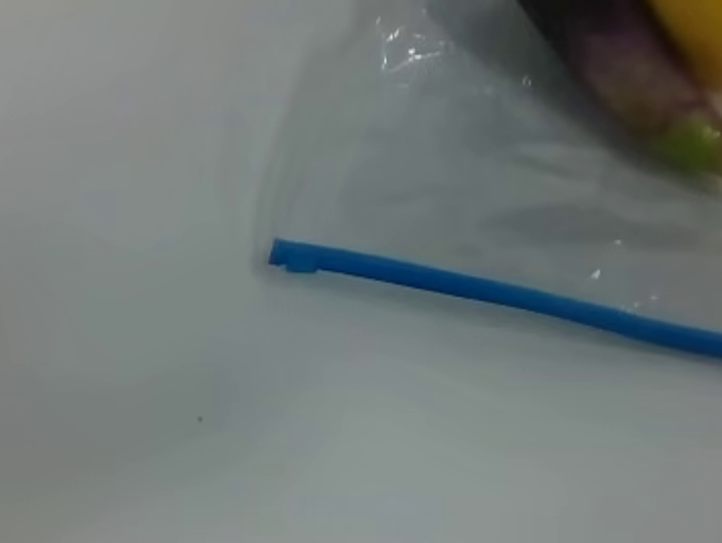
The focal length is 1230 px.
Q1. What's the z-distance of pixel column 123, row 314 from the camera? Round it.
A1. 48 centimetres

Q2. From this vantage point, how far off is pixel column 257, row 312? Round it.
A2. 48 centimetres

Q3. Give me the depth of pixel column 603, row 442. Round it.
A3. 44 centimetres

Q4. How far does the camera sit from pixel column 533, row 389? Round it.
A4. 46 centimetres

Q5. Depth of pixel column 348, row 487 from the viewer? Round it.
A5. 43 centimetres

